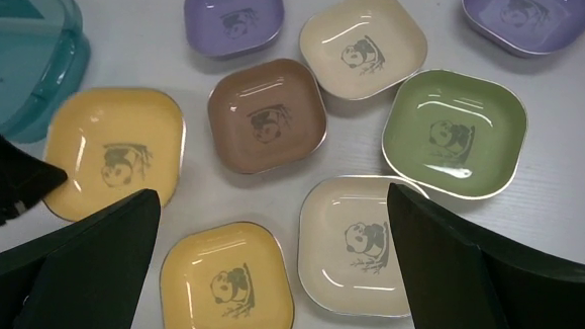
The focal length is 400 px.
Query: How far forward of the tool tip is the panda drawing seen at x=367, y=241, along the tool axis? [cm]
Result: 12.2 cm
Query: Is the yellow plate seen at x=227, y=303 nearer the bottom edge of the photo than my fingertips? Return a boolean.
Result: true
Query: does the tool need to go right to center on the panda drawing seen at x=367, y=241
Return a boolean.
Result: true
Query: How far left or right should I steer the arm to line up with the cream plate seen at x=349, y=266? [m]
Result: right by 0.074 m
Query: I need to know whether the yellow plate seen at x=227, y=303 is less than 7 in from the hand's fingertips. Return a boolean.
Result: false
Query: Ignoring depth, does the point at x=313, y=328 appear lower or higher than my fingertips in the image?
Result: lower
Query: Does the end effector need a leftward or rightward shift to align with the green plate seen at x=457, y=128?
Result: right
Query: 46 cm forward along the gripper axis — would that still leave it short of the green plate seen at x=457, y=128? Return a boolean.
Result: false
